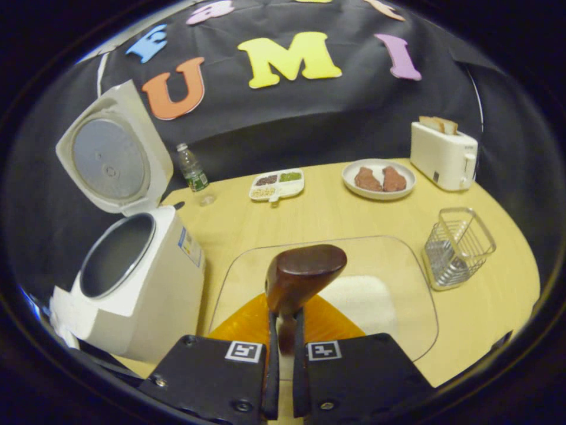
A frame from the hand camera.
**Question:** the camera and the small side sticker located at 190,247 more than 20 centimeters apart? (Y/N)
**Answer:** Y

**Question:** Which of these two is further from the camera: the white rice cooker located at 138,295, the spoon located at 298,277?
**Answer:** the white rice cooker

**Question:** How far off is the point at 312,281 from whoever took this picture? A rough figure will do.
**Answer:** 7 centimeters

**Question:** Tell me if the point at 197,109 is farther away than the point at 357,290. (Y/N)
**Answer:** Y

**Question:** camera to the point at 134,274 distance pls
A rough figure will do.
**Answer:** 15 centimeters

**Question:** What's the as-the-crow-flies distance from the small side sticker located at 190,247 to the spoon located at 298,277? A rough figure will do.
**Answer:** 25 centimeters

